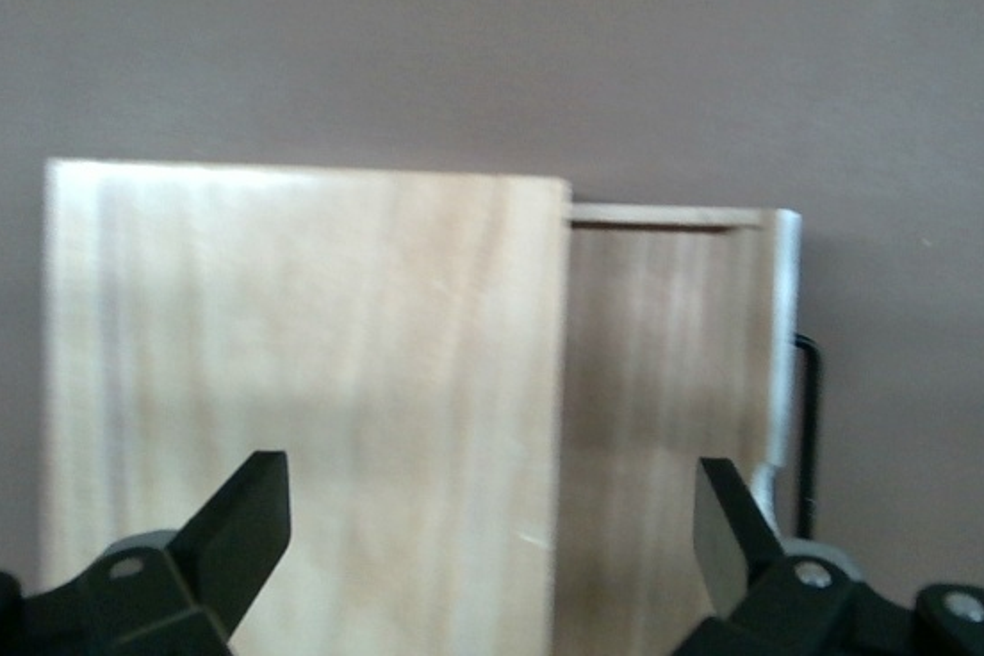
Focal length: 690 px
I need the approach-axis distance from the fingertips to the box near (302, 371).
Something like 18.0 centimetres.
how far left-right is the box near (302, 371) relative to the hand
Close to 10.8 centimetres to the left.
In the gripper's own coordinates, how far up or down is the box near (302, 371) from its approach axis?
You'd move 2.2 centimetres down.
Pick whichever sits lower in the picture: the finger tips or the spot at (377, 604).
The spot at (377, 604) is lower in the picture.
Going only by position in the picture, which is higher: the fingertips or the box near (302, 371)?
In the picture, the box near (302, 371) appears higher than the fingertips.
